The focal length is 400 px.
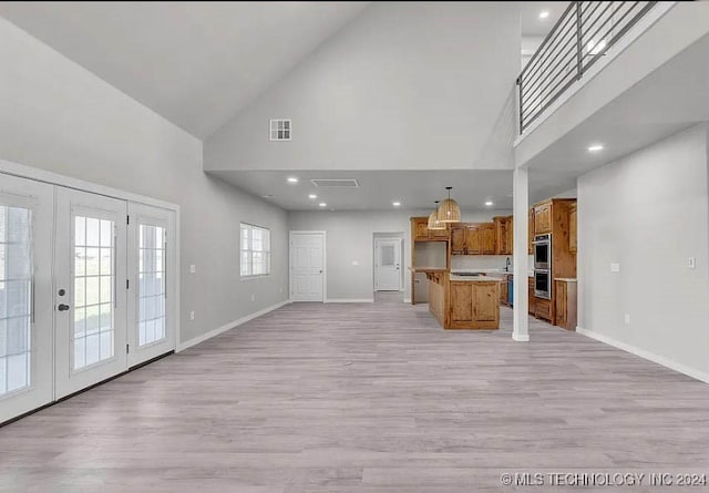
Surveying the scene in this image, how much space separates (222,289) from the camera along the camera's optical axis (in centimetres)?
646

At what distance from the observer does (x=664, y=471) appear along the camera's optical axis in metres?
2.26

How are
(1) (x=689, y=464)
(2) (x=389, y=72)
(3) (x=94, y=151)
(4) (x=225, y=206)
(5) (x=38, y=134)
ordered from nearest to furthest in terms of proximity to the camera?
(1) (x=689, y=464)
(5) (x=38, y=134)
(3) (x=94, y=151)
(2) (x=389, y=72)
(4) (x=225, y=206)

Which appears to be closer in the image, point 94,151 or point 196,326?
point 94,151

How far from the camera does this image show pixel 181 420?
2969 mm

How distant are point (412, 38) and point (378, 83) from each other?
4282 mm

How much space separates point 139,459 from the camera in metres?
2.42

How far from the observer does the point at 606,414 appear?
302 centimetres

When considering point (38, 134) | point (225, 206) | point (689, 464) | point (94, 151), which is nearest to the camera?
point (689, 464)

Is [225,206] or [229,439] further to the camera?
[225,206]

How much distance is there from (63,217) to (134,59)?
5.12ft

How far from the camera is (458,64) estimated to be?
5.19 m

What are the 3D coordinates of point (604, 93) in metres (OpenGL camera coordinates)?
(2.06, 1.26, -3.27)

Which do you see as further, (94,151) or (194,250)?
(194,250)

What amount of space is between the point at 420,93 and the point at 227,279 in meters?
4.22

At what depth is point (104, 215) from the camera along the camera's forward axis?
390cm

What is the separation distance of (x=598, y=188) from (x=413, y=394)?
4.34m

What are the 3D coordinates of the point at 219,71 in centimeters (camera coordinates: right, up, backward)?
(-149, 193, -438)

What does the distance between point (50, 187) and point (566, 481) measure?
423 centimetres

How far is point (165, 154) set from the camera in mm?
4895

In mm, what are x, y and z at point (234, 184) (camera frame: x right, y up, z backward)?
(-2055, 1060, -6785)

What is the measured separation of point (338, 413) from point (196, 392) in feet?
4.56

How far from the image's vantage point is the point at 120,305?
4.14 meters
